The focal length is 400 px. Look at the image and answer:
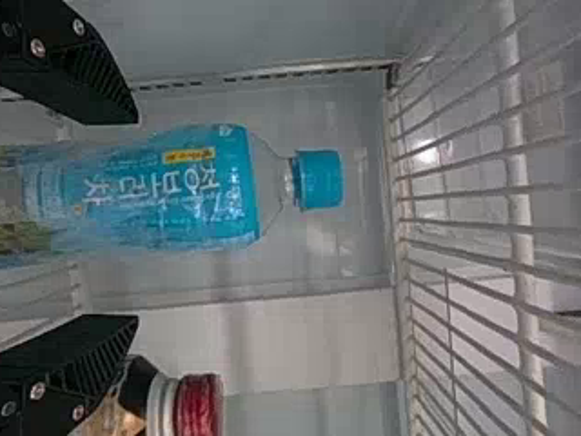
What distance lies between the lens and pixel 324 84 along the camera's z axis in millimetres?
341

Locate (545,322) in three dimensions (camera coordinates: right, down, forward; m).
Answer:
(0.218, 0.090, 0.344)

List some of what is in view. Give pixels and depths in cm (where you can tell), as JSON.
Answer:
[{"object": "wire rack", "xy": [525, 237]}, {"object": "blue-capped bottle", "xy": [195, 191], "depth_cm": 17.4}]

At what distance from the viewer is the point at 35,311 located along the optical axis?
0.287m

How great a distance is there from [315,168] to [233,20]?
11.3 cm

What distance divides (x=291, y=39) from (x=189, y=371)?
28.5cm

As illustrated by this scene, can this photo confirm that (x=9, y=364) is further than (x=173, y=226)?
No

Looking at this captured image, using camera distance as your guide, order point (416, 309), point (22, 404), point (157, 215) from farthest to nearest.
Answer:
1. point (416, 309)
2. point (157, 215)
3. point (22, 404)

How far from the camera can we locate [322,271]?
0.361m

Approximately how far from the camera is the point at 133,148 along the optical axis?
183 mm

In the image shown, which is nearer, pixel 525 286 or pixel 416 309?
pixel 525 286

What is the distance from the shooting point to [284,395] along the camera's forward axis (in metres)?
0.361

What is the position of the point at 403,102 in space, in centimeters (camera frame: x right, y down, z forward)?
(9.0, -9.2, 31.7)

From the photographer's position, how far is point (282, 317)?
0.348 meters

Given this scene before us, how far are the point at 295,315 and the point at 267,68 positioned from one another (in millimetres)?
210

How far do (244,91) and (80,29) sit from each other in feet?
0.726

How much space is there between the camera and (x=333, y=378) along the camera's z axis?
13.75 inches

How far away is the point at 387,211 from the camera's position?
0.353 m
